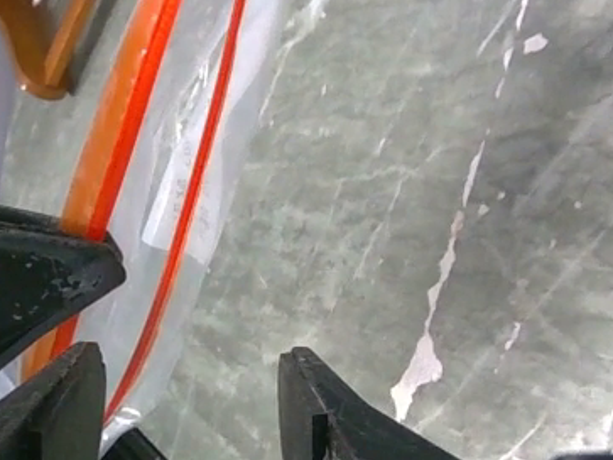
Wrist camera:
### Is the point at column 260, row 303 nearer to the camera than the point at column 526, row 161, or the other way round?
point at column 526, row 161

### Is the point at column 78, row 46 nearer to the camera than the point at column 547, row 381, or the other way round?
point at column 547, row 381

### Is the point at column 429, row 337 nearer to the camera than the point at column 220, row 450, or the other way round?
point at column 429, row 337

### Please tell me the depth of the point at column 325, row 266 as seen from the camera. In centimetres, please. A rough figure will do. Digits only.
34

